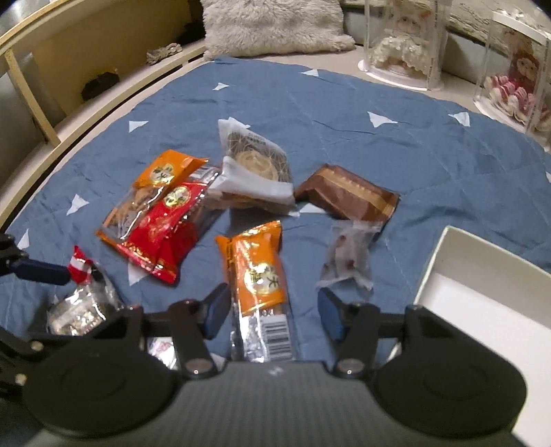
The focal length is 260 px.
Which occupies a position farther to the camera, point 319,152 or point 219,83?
point 219,83

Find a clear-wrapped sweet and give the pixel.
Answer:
(348, 258)

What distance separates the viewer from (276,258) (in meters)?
0.188

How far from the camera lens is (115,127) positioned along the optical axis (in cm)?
35.1

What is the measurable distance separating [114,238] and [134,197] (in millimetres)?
46

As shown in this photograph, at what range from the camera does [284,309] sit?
161 mm

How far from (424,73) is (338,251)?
45.5cm

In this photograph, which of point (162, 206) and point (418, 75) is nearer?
point (162, 206)

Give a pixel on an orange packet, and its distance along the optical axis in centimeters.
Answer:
[258,271], 17.4 centimeters

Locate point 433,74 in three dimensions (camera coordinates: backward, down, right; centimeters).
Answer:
(-36.6, -32.3, 31.7)

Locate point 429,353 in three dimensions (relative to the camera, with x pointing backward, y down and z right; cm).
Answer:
(-5.5, 3.3, 4.2)

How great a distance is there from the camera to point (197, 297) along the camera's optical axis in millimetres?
192

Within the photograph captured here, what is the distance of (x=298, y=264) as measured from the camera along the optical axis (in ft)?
0.666

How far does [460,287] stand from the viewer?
0.160 m

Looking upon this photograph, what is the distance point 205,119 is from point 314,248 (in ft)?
0.809

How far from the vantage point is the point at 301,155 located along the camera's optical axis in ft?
0.884

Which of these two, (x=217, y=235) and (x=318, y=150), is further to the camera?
(x=318, y=150)

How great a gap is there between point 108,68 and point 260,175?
0.724 m

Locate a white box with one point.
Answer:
(482, 292)

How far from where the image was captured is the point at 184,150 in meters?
0.294
